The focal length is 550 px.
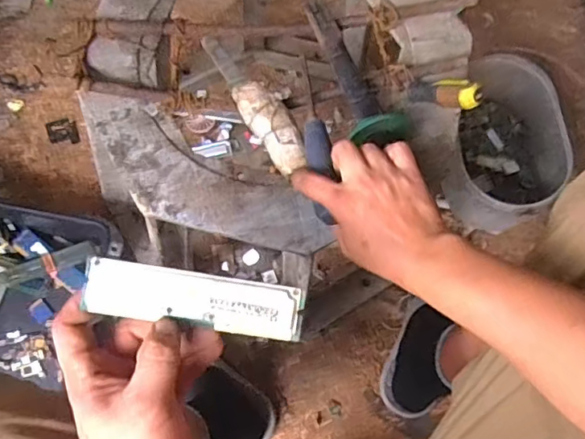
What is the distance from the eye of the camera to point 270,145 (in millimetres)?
533

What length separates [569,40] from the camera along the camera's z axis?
982 mm

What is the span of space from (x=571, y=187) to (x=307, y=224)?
0.228m

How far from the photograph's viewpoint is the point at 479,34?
1.008 metres

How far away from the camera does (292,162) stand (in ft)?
1.718

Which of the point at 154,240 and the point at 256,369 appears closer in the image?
the point at 154,240

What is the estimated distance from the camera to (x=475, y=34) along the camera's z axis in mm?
1010

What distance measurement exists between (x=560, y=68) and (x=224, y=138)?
552 mm

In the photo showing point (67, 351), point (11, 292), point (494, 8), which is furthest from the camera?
point (494, 8)

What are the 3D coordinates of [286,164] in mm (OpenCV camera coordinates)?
(-5, -53, 523)

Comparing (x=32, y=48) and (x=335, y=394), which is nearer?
(x=335, y=394)

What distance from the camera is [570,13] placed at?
1019mm

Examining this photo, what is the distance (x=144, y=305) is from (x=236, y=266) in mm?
543

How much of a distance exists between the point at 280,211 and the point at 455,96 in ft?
0.633

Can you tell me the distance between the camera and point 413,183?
17.28 inches

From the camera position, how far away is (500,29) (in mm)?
1013

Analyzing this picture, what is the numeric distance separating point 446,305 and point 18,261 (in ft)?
2.180

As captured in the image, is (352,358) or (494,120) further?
(494,120)

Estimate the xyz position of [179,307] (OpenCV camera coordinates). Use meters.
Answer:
(-0.068, 0.053, 0.327)

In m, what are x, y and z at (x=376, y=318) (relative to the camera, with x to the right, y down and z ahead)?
(0.128, 0.153, 0.844)

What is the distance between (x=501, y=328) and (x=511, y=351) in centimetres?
1.6

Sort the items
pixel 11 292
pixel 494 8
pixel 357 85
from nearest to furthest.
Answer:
1. pixel 357 85
2. pixel 11 292
3. pixel 494 8

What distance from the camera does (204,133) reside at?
91.7 cm
